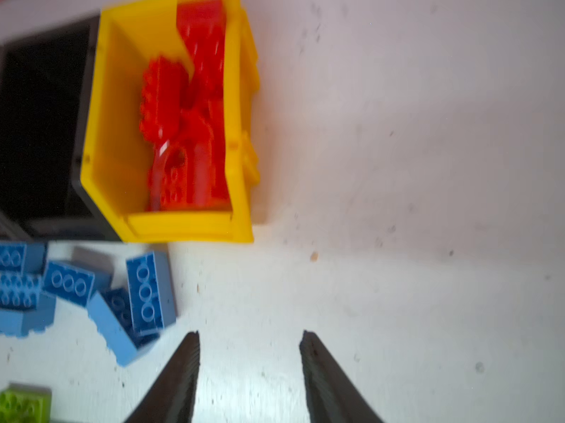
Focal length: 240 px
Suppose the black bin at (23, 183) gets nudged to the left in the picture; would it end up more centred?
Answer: no
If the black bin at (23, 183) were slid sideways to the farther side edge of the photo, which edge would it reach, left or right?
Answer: right
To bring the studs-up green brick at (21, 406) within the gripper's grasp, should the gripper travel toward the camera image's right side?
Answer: no
